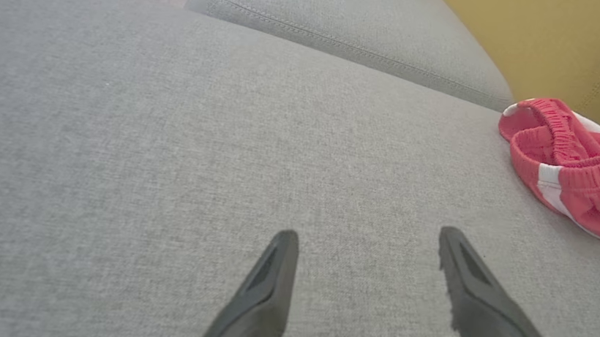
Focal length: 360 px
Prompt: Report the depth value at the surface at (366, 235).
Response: 18.1 cm.

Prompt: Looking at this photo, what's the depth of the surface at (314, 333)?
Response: 13.8 cm.

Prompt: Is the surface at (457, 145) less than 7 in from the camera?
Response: No.

